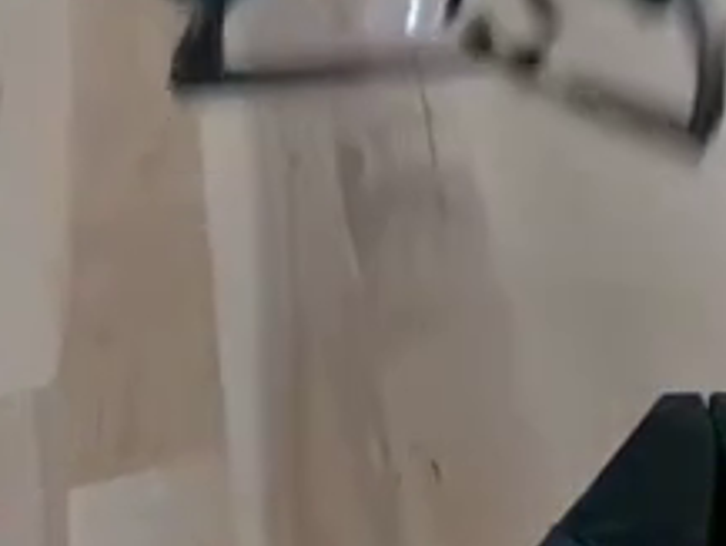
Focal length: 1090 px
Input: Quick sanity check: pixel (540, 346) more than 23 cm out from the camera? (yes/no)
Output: Yes.
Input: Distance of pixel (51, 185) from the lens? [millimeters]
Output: 393
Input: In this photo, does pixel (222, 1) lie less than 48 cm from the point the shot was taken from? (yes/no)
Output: Yes.
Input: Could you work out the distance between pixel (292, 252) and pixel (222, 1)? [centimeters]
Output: 14.4
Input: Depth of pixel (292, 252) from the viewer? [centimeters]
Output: 35.9
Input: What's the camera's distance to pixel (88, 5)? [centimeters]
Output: 44.9
